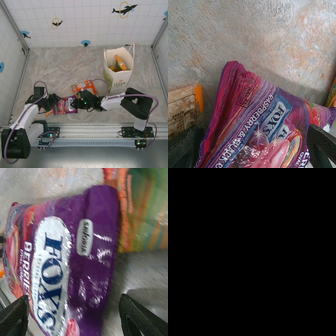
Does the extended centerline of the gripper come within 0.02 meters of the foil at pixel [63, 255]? Nope
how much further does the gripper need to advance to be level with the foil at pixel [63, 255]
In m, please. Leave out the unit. 0.014
